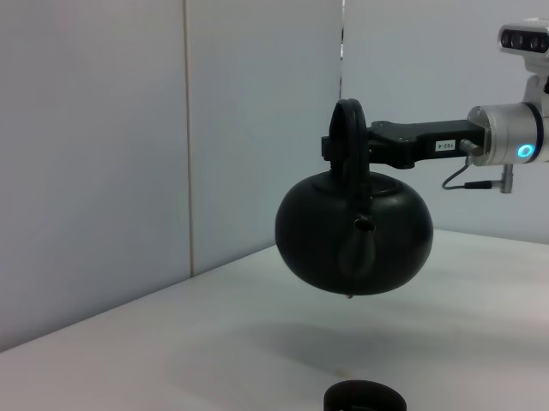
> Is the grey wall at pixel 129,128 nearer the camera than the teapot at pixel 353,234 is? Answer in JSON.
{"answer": false}
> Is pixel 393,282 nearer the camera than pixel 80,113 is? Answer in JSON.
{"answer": true}
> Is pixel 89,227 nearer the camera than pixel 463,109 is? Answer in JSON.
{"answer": true}
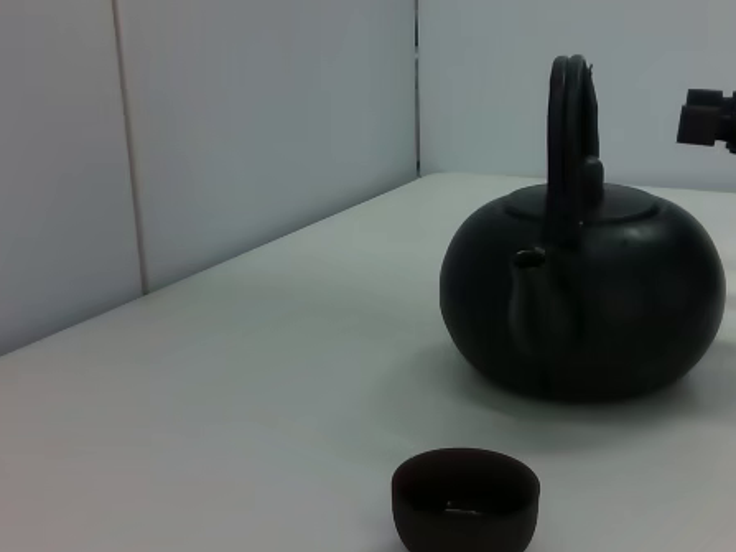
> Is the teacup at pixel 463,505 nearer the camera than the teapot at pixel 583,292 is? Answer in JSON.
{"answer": true}
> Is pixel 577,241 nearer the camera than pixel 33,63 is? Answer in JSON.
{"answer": true}
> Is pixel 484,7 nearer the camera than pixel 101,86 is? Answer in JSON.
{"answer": false}
